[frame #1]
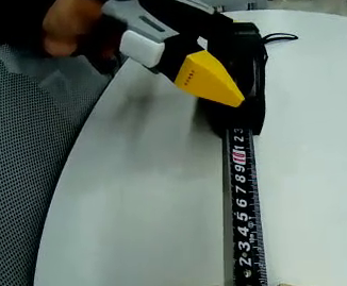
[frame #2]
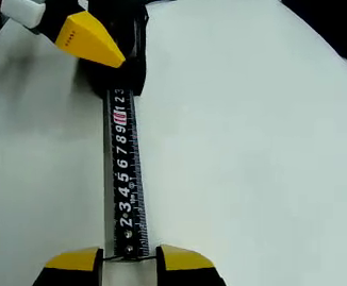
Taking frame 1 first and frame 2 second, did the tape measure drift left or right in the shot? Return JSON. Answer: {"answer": "left"}
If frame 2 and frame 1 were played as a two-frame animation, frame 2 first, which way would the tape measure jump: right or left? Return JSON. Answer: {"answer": "right"}
